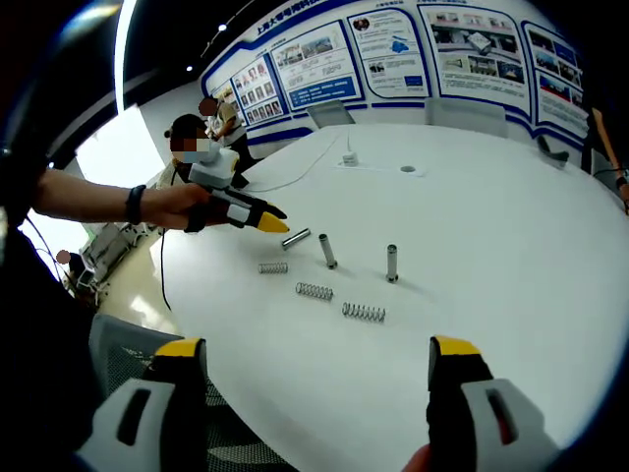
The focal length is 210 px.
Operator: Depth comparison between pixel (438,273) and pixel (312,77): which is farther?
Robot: Pixel (312,77).
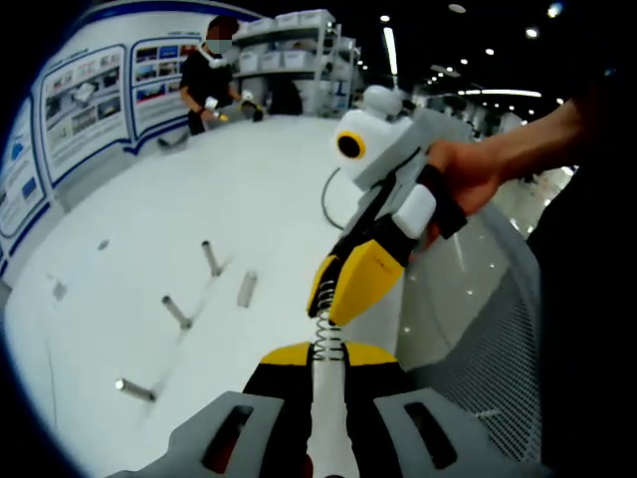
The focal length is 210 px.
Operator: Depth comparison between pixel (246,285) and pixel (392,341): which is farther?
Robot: Pixel (246,285).
